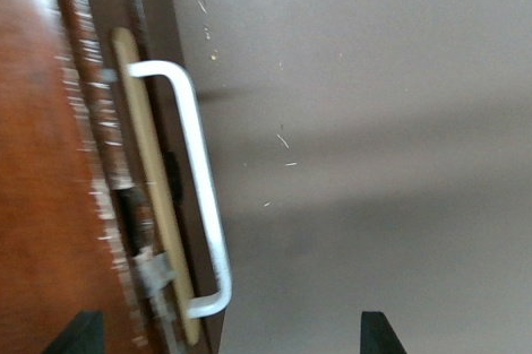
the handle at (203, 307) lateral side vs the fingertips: left
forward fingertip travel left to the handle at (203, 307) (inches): 4
